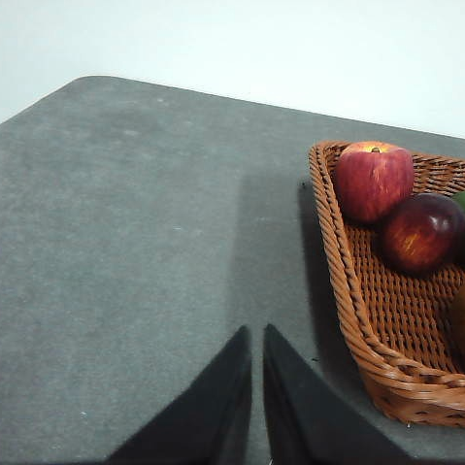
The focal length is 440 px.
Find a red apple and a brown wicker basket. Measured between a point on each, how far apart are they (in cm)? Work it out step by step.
Red apple: pixel (374, 171), depth ~ 36.5 cm
Brown wicker basket: pixel (396, 328), depth ~ 29.3 cm
Difference in the image plane ~ 11.5 cm
Depth difference = 36.5 - 29.3 = 7.2 cm
Straight-line distance = sqrt(difference in the image plane**2 + depth difference**2) = sqrt(11.5**2 + 7.2**2) = 13.6 cm
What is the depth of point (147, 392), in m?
0.234
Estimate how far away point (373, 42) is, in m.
0.649
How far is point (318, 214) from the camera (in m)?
0.318
